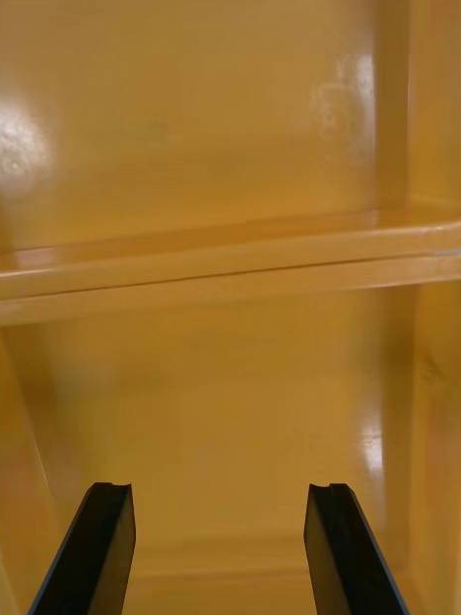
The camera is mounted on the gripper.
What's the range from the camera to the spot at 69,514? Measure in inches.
13.1 inches
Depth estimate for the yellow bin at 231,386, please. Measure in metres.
0.298 metres
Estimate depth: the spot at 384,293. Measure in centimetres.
27.9 centimetres
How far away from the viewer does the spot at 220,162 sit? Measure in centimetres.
25.4 centimetres
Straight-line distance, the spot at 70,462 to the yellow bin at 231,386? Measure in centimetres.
15.1 centimetres
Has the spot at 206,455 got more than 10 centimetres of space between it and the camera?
Yes
